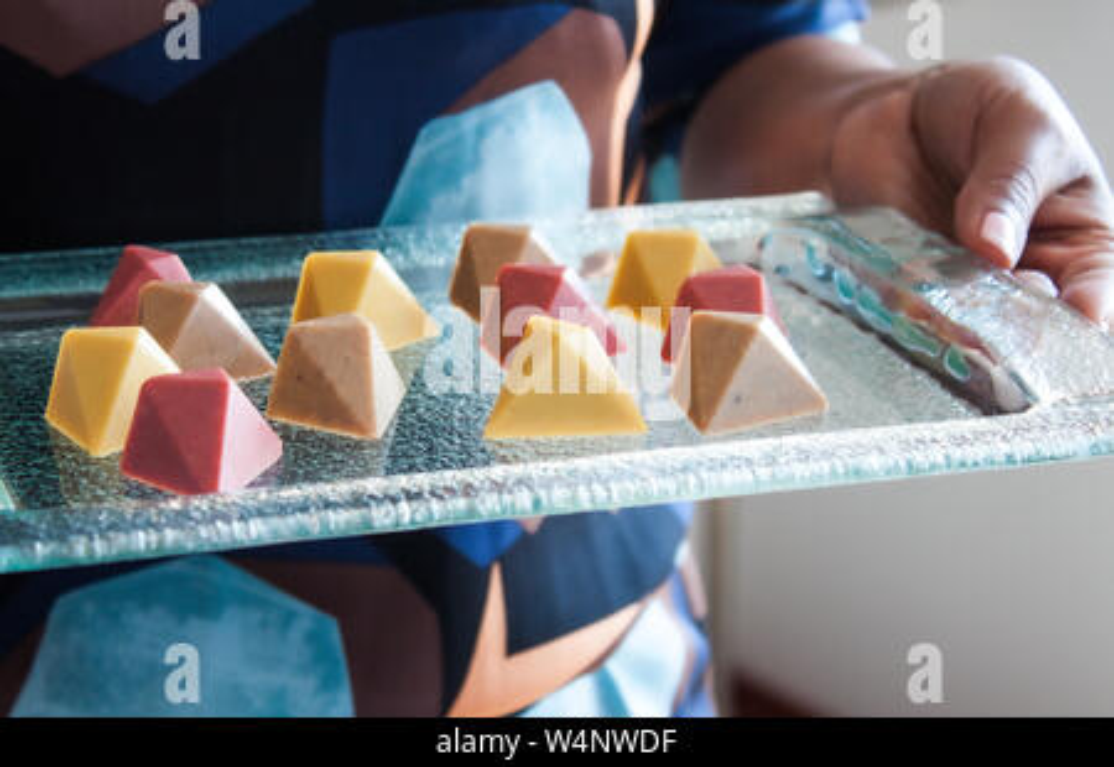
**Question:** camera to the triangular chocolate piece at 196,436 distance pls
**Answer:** Its depth is about 374 millimetres.

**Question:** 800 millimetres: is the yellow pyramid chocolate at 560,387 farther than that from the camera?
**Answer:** No.

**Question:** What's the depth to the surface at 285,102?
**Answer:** Maybe 435 millimetres.

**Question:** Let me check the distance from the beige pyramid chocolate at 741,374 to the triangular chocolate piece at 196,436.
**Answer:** approx 104 millimetres

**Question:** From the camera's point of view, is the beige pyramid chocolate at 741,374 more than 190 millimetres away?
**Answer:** Yes.

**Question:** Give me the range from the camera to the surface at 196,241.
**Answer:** 453 millimetres from the camera.

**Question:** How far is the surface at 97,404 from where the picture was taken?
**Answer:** It's 392 millimetres away.

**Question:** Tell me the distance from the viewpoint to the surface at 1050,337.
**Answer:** Roughly 400 millimetres from the viewpoint.

